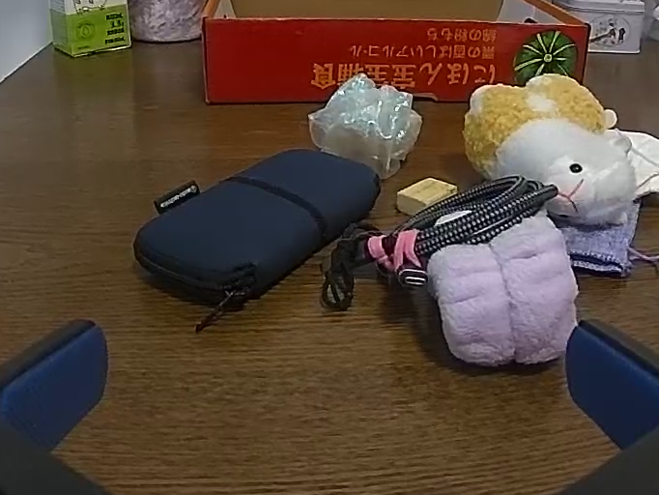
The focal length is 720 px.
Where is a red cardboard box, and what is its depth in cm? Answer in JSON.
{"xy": [273, 43], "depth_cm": 56.7}
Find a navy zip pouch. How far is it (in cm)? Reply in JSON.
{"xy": [220, 247], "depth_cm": 31.7}
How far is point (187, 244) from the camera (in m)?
0.32
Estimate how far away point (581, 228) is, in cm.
37.6
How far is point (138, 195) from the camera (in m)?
0.42
